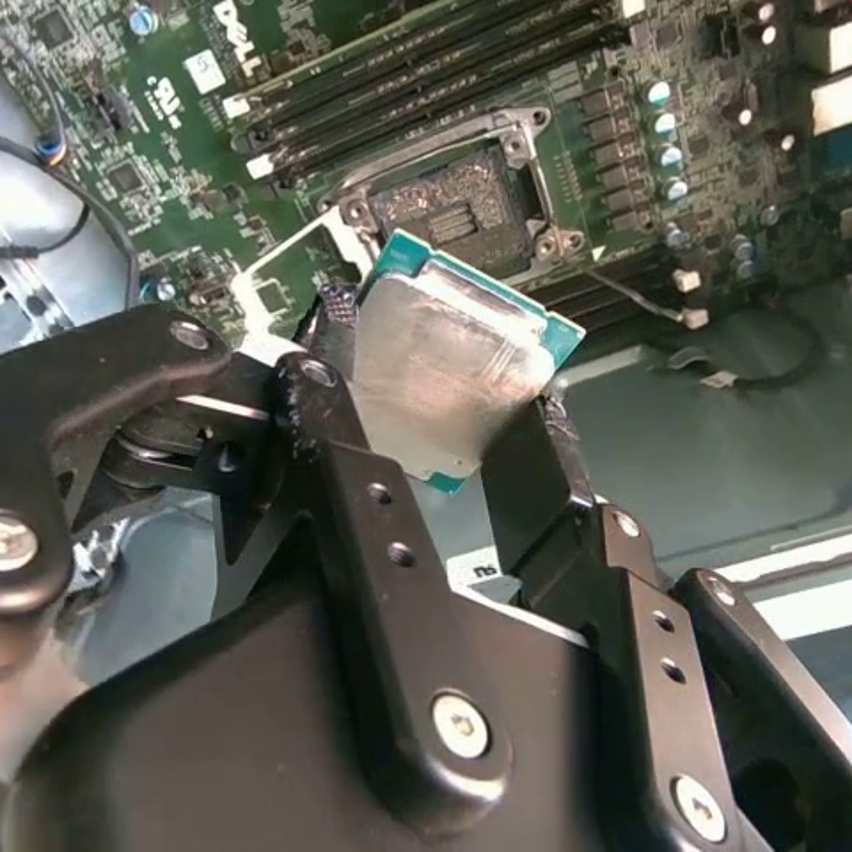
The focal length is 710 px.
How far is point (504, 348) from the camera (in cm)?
14.2
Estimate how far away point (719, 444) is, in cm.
27.9
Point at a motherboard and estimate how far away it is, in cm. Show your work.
Pixel: (554, 141)
Edges: (70, 169), (849, 169)
Size in the image = 849 - 70 = 779 px
Real size ≈ 32.4 cm
Distance from the camera = focal length · real size / size in the image = 710 · 32.4 / 779 = 29.5 cm
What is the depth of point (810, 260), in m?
0.314
